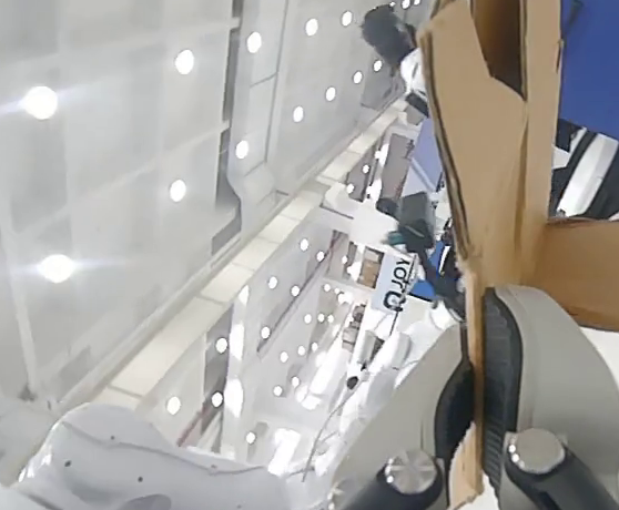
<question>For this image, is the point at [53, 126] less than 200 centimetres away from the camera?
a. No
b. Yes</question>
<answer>a</answer>
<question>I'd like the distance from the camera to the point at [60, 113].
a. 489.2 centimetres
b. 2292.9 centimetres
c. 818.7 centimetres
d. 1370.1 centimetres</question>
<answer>a</answer>
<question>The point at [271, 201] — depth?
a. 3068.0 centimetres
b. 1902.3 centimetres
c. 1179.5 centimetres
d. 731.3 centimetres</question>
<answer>d</answer>
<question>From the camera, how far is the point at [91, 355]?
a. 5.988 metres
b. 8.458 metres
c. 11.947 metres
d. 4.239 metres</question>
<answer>a</answer>
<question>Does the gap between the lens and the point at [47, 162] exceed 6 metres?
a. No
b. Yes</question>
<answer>a</answer>
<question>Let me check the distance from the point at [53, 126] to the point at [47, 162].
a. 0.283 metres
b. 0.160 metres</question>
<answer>a</answer>
